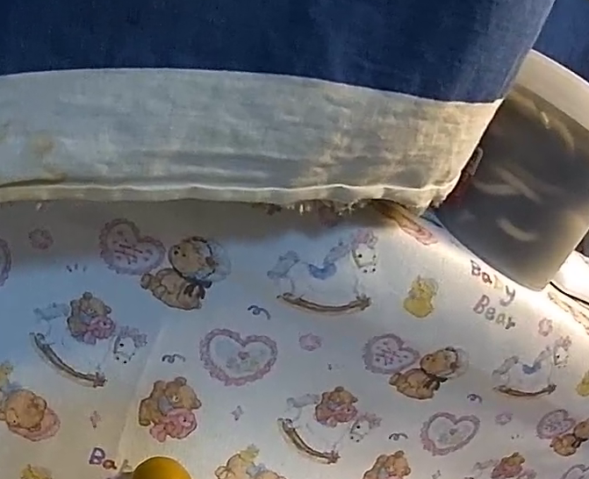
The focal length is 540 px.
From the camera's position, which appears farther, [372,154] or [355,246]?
[355,246]

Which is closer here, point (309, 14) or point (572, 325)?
point (309, 14)

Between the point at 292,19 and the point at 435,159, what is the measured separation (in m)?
0.08

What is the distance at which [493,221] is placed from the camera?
0.27m

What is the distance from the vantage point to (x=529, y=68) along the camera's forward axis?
236 mm

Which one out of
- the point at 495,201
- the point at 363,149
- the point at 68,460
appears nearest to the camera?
the point at 363,149

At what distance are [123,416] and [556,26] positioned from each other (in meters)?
0.34

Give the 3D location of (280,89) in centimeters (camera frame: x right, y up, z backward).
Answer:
(-0.3, 4.9, -17.1)

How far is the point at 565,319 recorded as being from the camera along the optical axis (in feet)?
0.88

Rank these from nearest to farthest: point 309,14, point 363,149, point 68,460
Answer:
point 309,14
point 363,149
point 68,460

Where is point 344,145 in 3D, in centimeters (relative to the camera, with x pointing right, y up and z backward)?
(1.8, 3.2, -18.3)

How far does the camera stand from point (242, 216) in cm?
22.1

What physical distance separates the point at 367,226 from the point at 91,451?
164 millimetres

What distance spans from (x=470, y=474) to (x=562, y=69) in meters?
0.23

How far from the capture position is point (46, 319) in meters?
0.23

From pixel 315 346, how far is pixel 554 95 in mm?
169

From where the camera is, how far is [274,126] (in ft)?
0.57

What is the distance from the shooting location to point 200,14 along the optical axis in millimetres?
158

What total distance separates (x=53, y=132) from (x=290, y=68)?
78 mm

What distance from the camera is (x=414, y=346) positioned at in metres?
0.25

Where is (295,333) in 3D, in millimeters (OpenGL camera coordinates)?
(1, -43, -248)

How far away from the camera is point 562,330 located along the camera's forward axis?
26.6 cm
